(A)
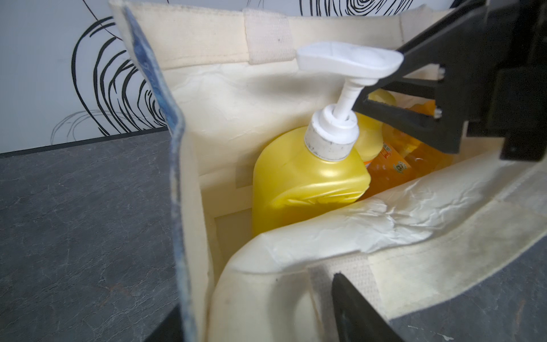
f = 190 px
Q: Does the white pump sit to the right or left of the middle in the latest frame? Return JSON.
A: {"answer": "right"}
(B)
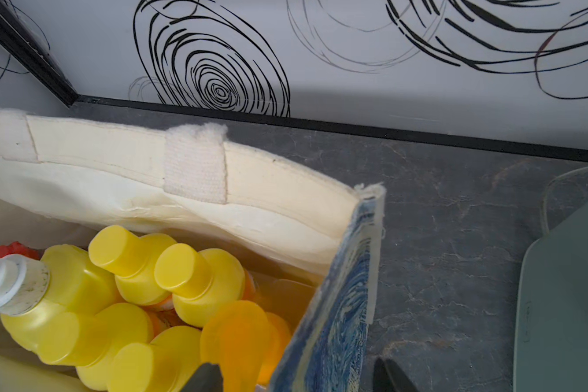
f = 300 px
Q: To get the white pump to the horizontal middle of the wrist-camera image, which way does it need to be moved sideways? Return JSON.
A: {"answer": "right"}
